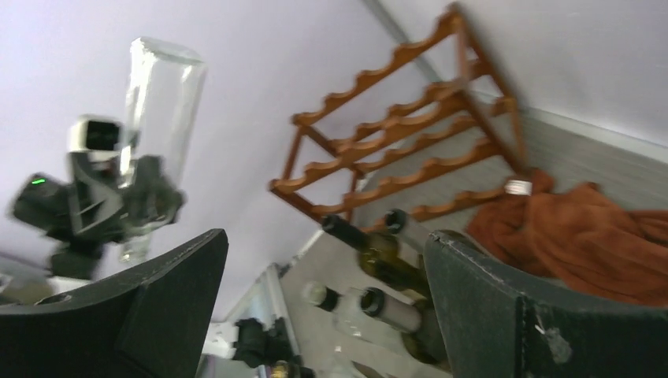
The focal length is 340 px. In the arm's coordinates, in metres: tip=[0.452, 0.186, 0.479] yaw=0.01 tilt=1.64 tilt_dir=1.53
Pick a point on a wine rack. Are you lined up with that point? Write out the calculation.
Wine rack: at (453, 98)
Spot straight below the gripper: below the picture
Offset right in the picture ≈ 0.052 m
Offset up in the picture ≈ 0.321 m
Picture right, in the arm's axes = (cos(yaw), sin(yaw)) = (cos(0.01), sin(0.01)) = (1.000, 0.010)
Picture up, in the arm's axes = (-sin(yaw), cos(yaw)) = (-0.010, 1.000)
Move = offset right × picture right + offset up × picture up = 0.052 × (1.000, 0.010) + 0.321 × (-0.010, 1.000) = (0.049, 0.322) m
New position = tip + move = (0.452, 0.186) + (0.049, 0.322) = (0.501, 0.508) m
Length of the move = √(0.049² + 0.322²) = 0.326 m
Lined up (within 0.02 m)? 0.326 ≥ 0.02, so no
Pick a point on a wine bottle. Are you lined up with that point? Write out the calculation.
Wine bottle: at (411, 319)
Spot straight below the gripper: below the picture
Offset right in the picture ≈ -0.083 m
Offset up in the picture ≈ 0.067 m
Picture right, in the arm's axes = (cos(yaw), sin(yaw)) = (cos(0.01), sin(0.01)) = (1.000, 0.010)
Picture up, in the arm's axes = (-sin(yaw), cos(yaw)) = (-0.010, 1.000)
Move = offset right × picture right + offset up × picture up = -0.083 × (1.000, 0.010) + 0.067 × (-0.010, 1.000) = (-0.084, 0.066) m
New position = tip + move = (0.452, 0.186) + (-0.084, 0.066) = (0.368, 0.252) m
Length of the move = √((-0.084)² + 0.066²) = 0.107 m
Lined up (within 0.02 m)? 0.107 ≥ 0.02, so no
